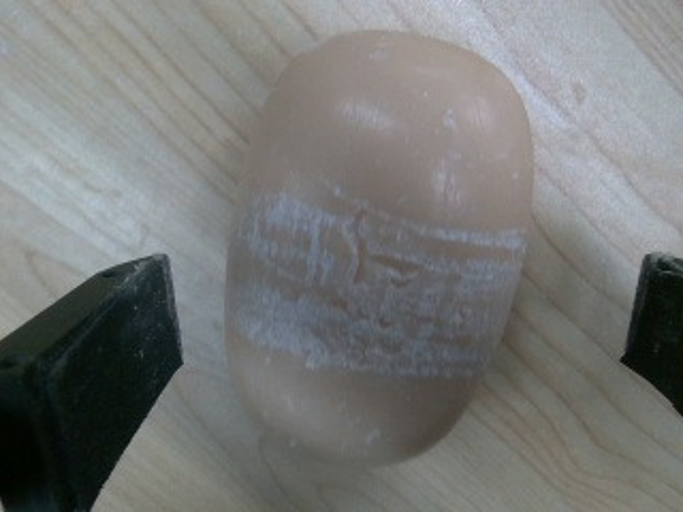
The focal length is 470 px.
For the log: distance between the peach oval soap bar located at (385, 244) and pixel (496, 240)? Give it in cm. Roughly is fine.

2

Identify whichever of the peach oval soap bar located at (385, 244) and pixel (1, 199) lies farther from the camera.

pixel (1, 199)

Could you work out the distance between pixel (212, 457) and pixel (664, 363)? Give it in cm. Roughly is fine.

11

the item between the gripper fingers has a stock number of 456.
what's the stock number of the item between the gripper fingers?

456

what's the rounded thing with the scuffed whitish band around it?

looks like a bar of soap

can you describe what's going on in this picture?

a smooth, rounded, peach-tan object that looks like a bar of soap is lying on a light wood-grain surface. it has a rough, whitish band across its middle. two dark gripper fingers reach in from the left and right edges, one on each side of it.

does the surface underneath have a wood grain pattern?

yes, it has a light wood grain pattern.

